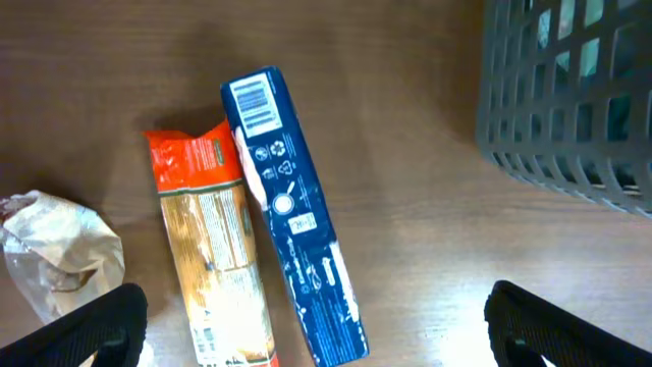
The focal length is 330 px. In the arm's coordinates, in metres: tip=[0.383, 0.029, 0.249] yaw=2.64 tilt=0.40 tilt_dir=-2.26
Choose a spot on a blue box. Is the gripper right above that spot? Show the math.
Blue box: at (275, 156)
Spot straight below the gripper: (308, 209)
Gap right in the picture: about -0.028 m
Gap up in the picture: about 0.044 m
Picture right, in the arm's axes = (cos(yaw), sin(yaw)) = (cos(2.64), sin(2.64)) = (-0.877, 0.481)
Picture up, in the arm's axes = (-sin(yaw), cos(yaw)) = (-0.481, -0.877)
Move = gap right * picture right + gap up * picture up = -0.028 * (-0.877, 0.481) + 0.044 * (-0.481, -0.877) = (0.003, -0.052) m
Goal = tip + move = (0.383, 0.029) + (0.003, -0.052) = (0.386, -0.023) m
Distance to move = sqrt(0.003^2 + (-0.052)^2) = 0.052 m
Lined up (within 0.02 m)? 0.052 >= 0.02, so no
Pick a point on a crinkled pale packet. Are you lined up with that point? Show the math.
Crinkled pale packet: at (62, 246)
Spot straight below the gripper: (308, 209)
Gap right in the picture: about -0.232 m
Gap up in the picture: about -0.041 m
Picture right, in the arm's axes = (cos(yaw), sin(yaw)) = (cos(2.64), sin(2.64)) = (-0.877, 0.481)
Picture up, in the arm's axes = (-sin(yaw), cos(yaw)) = (-0.481, -0.877)
Move = gap right * picture right + gap up * picture up = -0.232 * (-0.877, 0.481) + (-0.041) * (-0.481, -0.877) = (0.223, -0.076) m
Goal = tip + move = (0.383, 0.029) + (0.223, -0.076) = (0.606, -0.047) m
Distance to move = sqrt(0.223^2 + (-0.076)^2) = 0.236 m
Lined up (within 0.02 m)? 0.236 >= 0.02, so no
